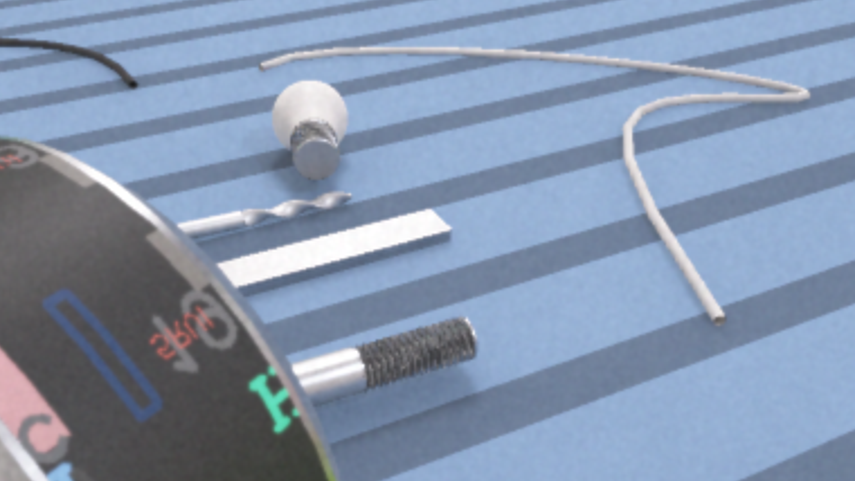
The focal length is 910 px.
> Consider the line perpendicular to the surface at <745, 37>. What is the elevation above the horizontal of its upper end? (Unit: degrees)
90
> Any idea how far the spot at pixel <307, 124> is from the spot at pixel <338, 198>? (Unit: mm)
25
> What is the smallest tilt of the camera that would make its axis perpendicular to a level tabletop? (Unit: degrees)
58
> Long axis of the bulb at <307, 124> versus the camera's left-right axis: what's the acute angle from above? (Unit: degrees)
80
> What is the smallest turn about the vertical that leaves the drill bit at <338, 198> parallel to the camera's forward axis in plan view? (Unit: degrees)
64
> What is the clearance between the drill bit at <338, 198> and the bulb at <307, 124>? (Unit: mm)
6
